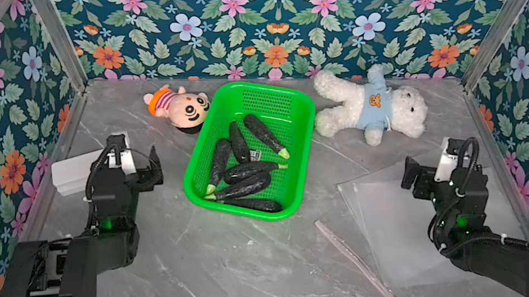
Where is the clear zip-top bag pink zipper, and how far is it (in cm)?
(371, 275), 86.1 cm
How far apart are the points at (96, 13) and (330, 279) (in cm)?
87.7
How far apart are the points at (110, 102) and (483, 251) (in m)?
0.982
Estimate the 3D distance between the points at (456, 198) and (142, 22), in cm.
86.3
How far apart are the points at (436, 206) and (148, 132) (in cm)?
72.6
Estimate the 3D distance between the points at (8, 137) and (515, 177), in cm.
126.4
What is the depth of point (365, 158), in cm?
105.5
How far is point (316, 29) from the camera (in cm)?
112.9
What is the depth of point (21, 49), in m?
0.986
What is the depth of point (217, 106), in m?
1.059
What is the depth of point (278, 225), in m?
0.935
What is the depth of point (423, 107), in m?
1.072
